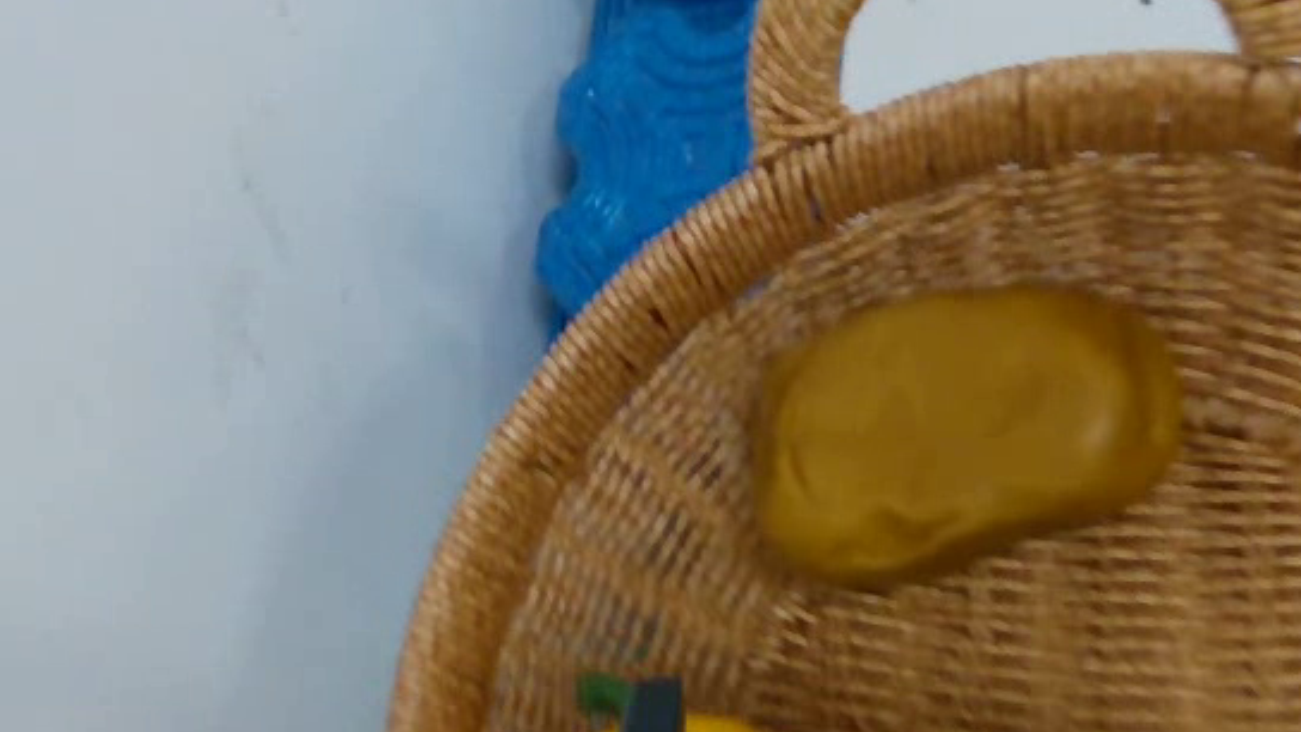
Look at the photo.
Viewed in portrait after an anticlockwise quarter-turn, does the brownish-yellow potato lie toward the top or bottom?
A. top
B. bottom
A
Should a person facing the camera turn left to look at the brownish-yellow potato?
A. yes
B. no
A
